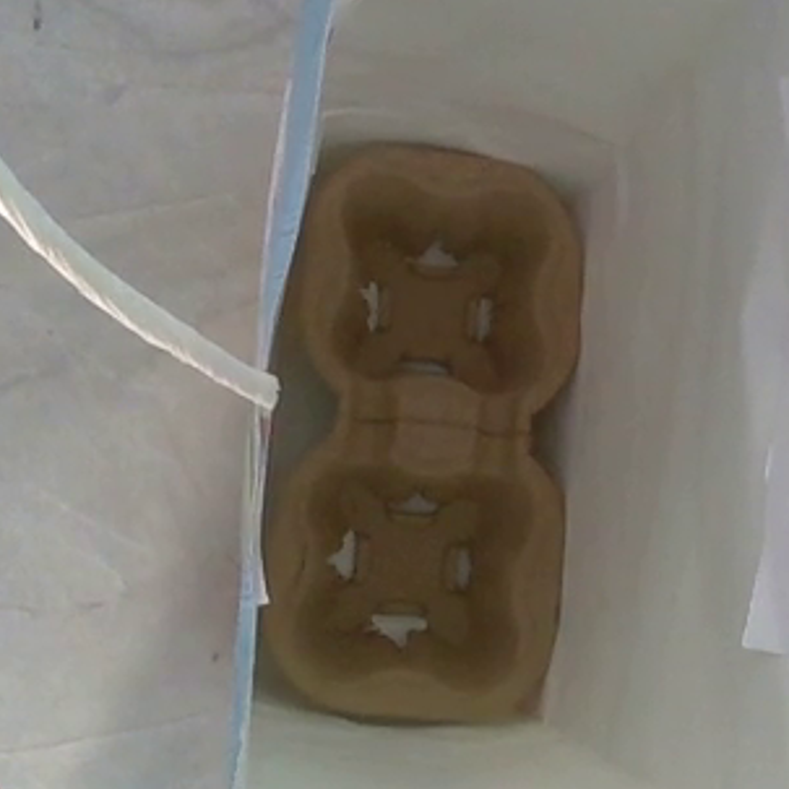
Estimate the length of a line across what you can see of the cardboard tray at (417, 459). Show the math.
Real span ≈ 21.5 cm
Edges: (402, 721), (444, 150)
Apparent span = √((444 − 402)² + (721 − 150)²) = 573 px
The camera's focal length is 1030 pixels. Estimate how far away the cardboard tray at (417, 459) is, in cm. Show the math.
Distance from the camera = focal length × real span / apparent span = 1030 × 21.5 / 573 = 38.6 cm
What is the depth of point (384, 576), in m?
0.413
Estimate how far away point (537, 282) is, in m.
0.408
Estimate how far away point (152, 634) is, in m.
0.392
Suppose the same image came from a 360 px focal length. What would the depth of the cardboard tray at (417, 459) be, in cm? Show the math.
Distance from the camera = focal length × real span / apparent span = 360 × 21.5 / 573 = 13.5 cm
